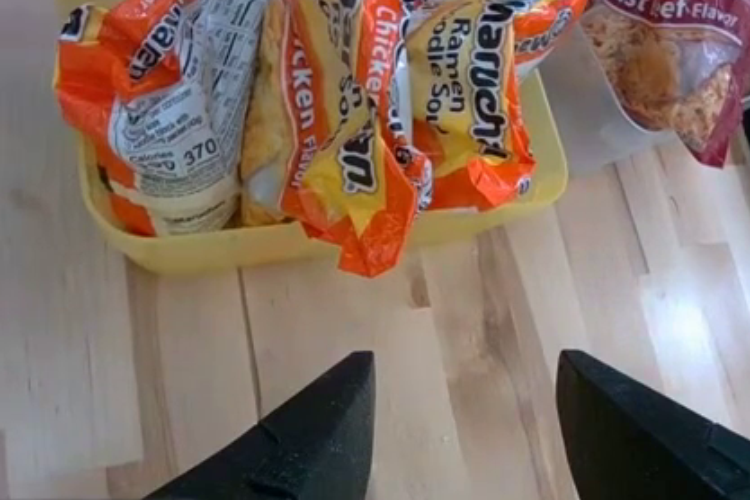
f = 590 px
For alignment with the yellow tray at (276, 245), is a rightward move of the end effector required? no
